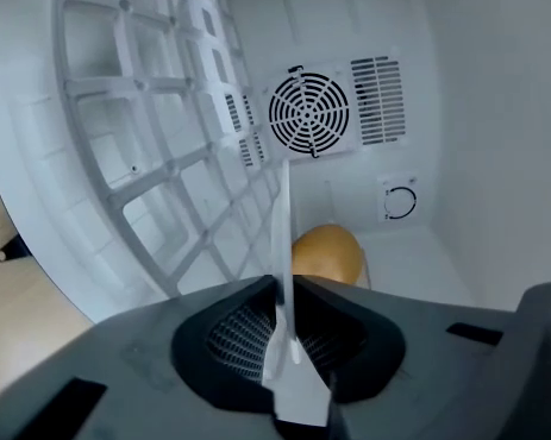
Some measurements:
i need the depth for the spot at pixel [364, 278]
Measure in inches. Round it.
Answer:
Estimated at 7 in.
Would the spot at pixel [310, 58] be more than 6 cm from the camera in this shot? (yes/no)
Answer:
yes
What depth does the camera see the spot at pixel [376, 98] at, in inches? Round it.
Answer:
That's 5 in.
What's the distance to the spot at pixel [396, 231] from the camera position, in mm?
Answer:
Around 205 mm.
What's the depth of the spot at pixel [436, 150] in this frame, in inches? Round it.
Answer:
Its depth is about 5 in.
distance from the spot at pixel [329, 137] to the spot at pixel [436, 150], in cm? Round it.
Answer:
It comes to 12 cm.
